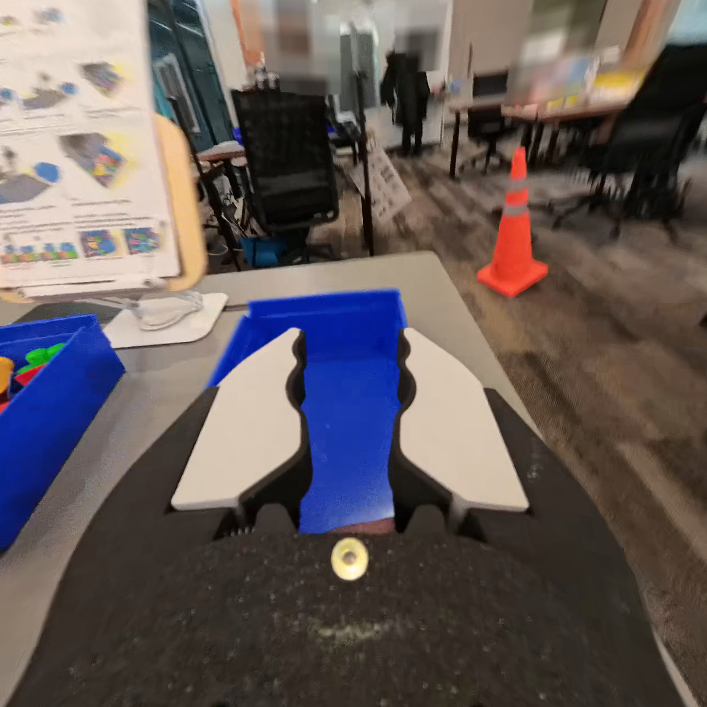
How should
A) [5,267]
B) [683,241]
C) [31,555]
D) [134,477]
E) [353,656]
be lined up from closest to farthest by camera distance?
[353,656], [134,477], [31,555], [5,267], [683,241]

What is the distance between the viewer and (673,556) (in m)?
0.795

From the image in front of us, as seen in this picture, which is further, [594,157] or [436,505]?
[594,157]

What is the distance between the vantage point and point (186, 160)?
1.344ft

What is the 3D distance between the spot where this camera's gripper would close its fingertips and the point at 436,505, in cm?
9.1

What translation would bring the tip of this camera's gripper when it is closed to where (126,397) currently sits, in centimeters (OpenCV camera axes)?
(-33.6, 7.6, 29.7)

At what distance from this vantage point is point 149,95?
0.394 meters

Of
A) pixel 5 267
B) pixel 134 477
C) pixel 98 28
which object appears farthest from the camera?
pixel 5 267

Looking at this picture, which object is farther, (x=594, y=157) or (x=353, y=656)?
(x=594, y=157)

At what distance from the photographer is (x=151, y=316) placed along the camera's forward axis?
59.2cm

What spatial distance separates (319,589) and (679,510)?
52.73 inches

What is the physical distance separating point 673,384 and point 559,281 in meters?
0.867

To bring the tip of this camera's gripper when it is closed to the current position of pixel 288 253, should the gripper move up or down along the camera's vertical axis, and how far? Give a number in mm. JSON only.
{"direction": "up", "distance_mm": 763}

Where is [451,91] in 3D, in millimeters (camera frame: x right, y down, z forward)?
(1583, -4226, 4784)

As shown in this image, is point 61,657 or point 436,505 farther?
point 436,505

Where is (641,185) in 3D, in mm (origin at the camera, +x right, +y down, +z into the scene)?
(2195, -1284, 2260)

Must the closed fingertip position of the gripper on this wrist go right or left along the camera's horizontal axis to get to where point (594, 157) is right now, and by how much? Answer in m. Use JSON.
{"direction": "right", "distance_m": 1.731}

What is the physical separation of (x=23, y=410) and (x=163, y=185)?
0.323 metres

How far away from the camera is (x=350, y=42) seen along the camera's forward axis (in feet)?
4.108

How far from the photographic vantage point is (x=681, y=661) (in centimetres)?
65.7

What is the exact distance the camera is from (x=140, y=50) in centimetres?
39.0

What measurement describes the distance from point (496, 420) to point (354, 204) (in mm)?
3775

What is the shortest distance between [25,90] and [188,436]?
25.10 inches

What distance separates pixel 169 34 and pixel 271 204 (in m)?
5.047

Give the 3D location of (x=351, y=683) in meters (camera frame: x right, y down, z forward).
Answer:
(0.000, 0.042, 0.038)

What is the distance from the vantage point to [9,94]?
401 millimetres

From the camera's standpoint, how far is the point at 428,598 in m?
0.045
